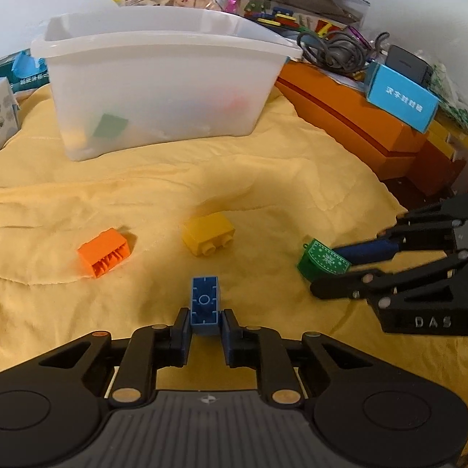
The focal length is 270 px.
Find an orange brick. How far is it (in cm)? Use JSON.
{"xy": [104, 252], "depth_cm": 17.0}
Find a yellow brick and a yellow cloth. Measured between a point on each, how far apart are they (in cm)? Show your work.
Yellow brick: at (208, 233), depth ≈ 18.7 cm
Yellow cloth: at (25, 222), depth ≈ 18.7 cm
Difference in the image plane ≈ 15.1 cm
Depth difference = 18.7 − 18.7 = 0.0 cm
Distance = √(difference in the image plane² + depth difference²) = √(15.1² + 0.0²) = 15.1 cm
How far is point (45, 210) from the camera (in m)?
0.197
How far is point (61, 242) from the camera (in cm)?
18.3
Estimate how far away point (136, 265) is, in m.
0.181
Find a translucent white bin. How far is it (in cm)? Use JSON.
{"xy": [162, 73], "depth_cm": 20.1}
